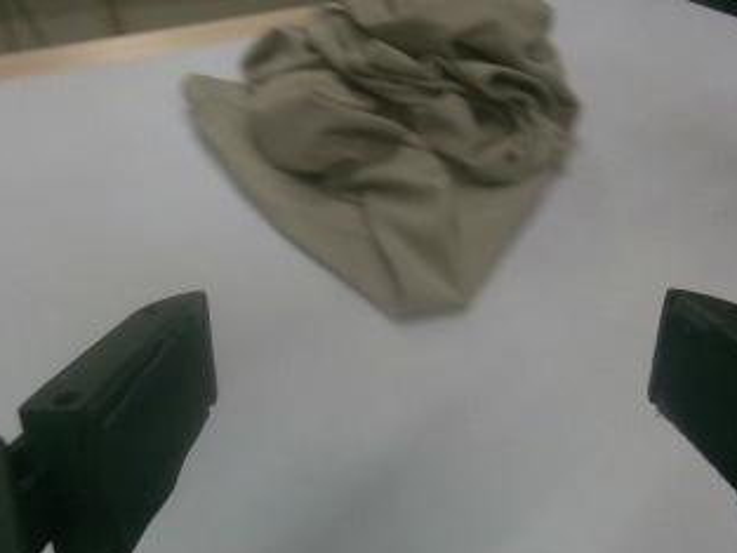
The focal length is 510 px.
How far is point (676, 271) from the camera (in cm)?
23.0
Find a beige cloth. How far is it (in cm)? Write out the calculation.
Pixel: (387, 135)
Edges: (271, 222), (557, 59)
Apparent size = √((557 − 271)² + (222 − 59)²) = 329 px
Actual size ≈ 16.7 cm
Depth = focal length × actual size ÷ apparent size = 510 × 16.7 ÷ 329 = 25.9 cm
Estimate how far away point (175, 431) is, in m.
0.078
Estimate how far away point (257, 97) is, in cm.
27.2
